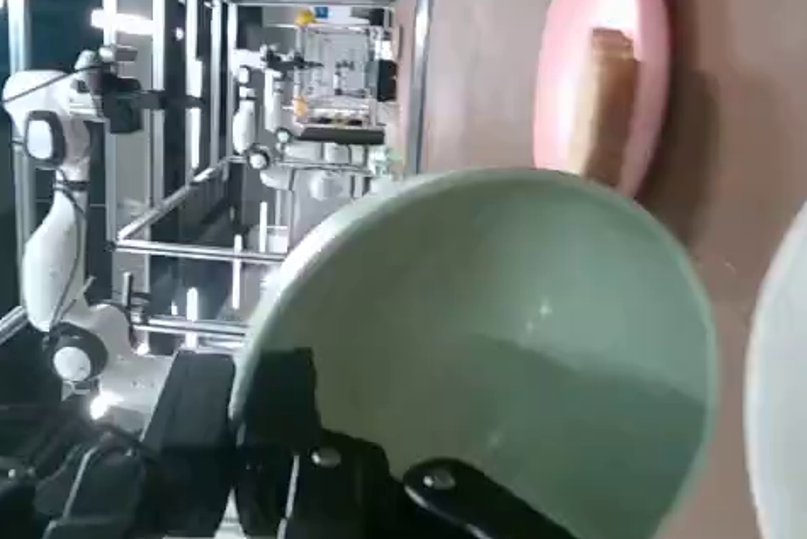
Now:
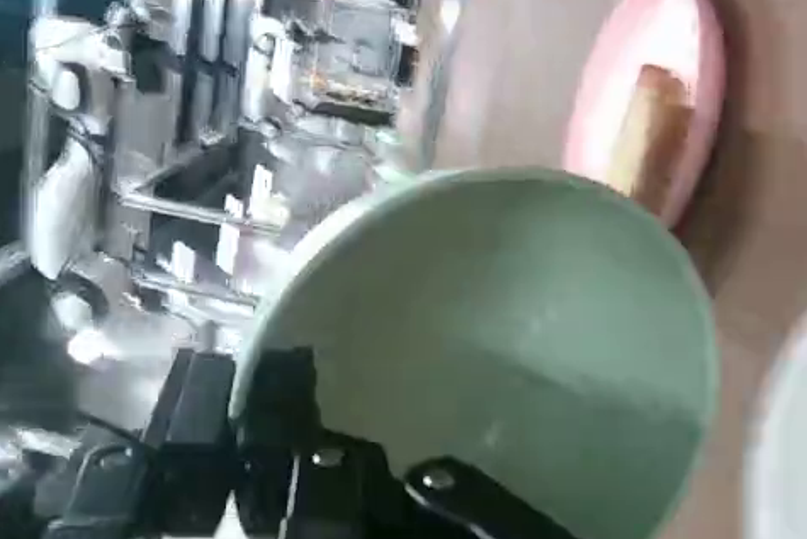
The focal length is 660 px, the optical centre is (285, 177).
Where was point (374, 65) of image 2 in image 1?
[356, 85]
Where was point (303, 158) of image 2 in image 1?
[295, 185]
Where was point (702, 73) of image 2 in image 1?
[645, 25]
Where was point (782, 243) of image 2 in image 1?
[746, 183]
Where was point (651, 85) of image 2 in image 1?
[598, 46]
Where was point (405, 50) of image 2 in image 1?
[383, 66]
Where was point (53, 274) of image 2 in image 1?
[46, 326]
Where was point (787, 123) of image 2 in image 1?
[734, 60]
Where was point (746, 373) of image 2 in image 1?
[731, 324]
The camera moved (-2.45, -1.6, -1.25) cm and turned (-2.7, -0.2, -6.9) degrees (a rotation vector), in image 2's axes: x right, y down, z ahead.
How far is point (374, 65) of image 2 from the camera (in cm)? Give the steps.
Match in image 1: (356, 85)
Lens distortion: small
Without the rotation = (356, 85) rotated by (2.7, 0.2, 6.9) degrees = (371, 63)
Disparity in x = 371 - 374 = -3 px, too small to triangulate
Depth ≈ 582.6 cm
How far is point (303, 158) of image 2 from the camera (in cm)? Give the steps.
Match in image 1: (295, 185)
Lens distortion: small
Without the rotation = (295, 185) rotated by (2.7, 0.2, 6.9) degrees = (298, 155)
Disparity in x = 298 - 303 = -5 px, too small to triangulate
Depth ≈ 337.3 cm
